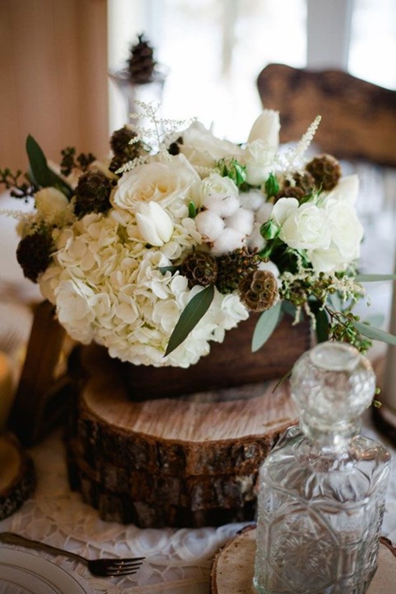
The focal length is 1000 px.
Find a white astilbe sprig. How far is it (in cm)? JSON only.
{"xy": [157, 127], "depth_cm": 106.9}
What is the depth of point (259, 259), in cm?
100.1
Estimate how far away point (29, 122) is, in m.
1.869
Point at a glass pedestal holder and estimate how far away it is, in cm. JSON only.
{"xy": [139, 93], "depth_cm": 144.4}
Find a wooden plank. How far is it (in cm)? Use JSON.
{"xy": [40, 380], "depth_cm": 122.6}
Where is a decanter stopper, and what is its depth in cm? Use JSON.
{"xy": [332, 390], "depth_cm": 83.6}
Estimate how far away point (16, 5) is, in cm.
175.9
